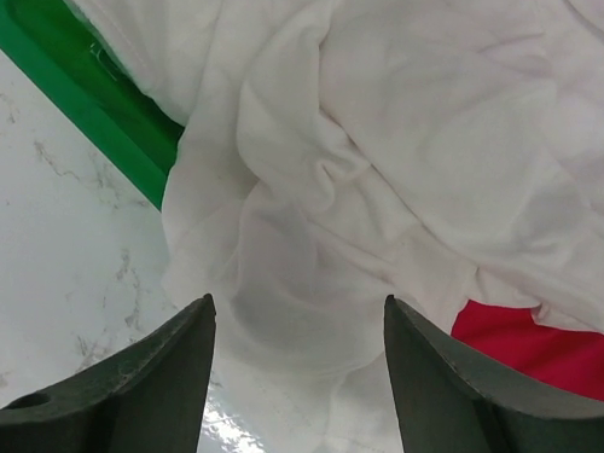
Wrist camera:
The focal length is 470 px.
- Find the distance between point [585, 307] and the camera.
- approximately 189mm
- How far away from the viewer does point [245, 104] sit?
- approximately 210mm
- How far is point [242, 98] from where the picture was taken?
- approximately 211mm
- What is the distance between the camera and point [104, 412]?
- approximately 68mm
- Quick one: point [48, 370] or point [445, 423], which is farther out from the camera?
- point [48, 370]
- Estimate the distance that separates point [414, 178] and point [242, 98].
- approximately 84mm
